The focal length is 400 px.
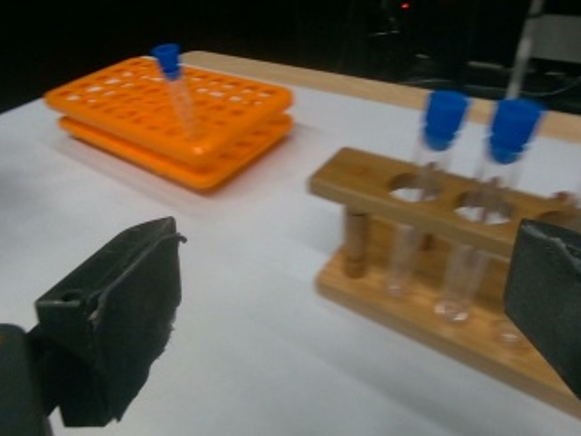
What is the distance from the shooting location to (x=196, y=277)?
0.854 ft

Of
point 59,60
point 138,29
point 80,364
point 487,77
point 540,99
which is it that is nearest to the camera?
point 80,364

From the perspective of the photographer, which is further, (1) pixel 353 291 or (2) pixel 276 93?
(2) pixel 276 93

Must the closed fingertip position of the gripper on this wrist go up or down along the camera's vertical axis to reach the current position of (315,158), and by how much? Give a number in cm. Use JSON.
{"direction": "up", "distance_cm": 5.9}

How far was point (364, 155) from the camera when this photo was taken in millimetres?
194

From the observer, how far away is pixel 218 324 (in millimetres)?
230

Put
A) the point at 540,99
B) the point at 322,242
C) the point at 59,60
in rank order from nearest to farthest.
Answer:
the point at 322,242
the point at 59,60
the point at 540,99

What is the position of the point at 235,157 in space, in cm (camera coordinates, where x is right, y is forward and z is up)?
(-4.6, 33.2, 5.1)

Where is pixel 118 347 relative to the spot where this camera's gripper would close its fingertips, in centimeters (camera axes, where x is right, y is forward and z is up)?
(-4.1, -4.5, -1.6)

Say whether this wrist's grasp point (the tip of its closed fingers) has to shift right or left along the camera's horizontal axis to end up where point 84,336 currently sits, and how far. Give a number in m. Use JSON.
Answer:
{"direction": "left", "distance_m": 0.044}

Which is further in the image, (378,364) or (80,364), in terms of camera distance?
(378,364)

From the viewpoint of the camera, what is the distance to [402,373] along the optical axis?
195 millimetres

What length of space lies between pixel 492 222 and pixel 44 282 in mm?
277

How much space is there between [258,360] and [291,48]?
1.560m

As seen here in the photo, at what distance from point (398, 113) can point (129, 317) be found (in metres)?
0.384

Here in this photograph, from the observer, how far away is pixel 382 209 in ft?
0.549

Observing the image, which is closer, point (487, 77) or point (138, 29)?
point (138, 29)

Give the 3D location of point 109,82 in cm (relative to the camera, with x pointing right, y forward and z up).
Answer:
(-19.1, 42.2, 14.3)

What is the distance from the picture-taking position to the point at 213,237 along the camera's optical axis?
0.947ft

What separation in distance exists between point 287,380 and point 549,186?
24.3cm

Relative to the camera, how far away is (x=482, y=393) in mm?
183

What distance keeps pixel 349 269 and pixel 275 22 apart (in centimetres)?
153.0

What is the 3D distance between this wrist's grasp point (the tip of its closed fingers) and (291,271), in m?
0.146

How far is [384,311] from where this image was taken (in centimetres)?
21.0

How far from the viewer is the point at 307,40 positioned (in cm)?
153.8

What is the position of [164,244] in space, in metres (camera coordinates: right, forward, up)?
(-0.026, 0.083, -0.005)

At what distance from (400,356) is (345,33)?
58.76 inches
